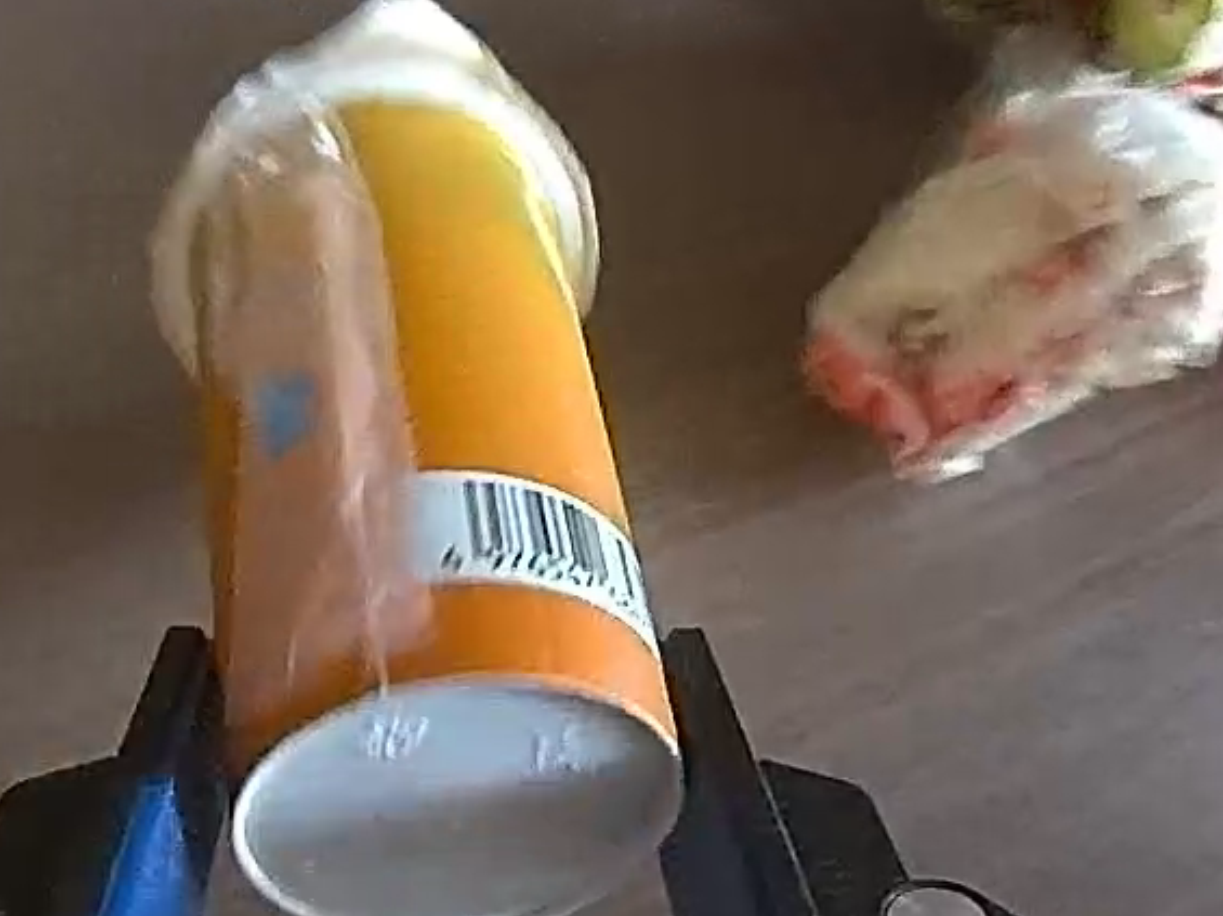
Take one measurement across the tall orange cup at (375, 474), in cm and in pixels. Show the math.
True size ≈ 3.5 cm
Edge pixels: (205, 499), (606, 441)
Apparent size = √((606 - 205)² + (499 - 441)²) = 405 px
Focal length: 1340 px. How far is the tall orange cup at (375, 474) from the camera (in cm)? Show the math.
Distance from the camera = focal length · true size / apparent size = 1340 · 3.5 / 405 = 11.6 cm
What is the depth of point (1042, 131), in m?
0.157
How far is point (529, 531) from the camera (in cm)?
10.1
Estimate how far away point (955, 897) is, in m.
0.077
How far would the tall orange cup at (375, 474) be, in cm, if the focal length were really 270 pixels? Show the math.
Distance from the camera = focal length · true size / apparent size = 270 · 3.5 / 405 = 2.3 cm
